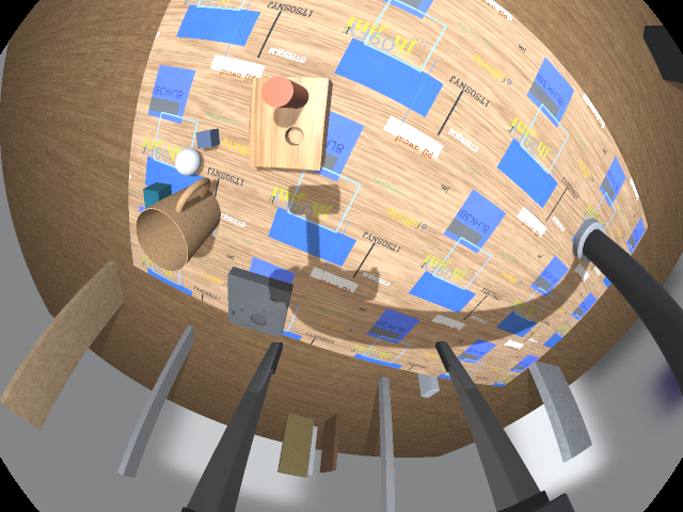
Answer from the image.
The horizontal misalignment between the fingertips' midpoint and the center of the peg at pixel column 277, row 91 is 0.163 meters.
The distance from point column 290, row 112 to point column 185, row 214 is 0.176 meters.
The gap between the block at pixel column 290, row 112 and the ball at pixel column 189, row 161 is 0.089 meters.
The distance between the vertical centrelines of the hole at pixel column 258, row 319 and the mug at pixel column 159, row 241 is 0.225 meters.
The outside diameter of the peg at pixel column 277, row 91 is 0.027 meters.
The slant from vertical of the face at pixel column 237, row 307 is 88°.
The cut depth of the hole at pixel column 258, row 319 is 0.005 meters.
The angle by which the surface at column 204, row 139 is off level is 0°.
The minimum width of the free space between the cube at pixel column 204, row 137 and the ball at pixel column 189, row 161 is 0.008 meters.
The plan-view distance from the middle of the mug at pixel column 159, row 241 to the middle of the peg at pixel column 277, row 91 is 0.235 meters.
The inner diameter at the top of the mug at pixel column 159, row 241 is 0.092 meters.
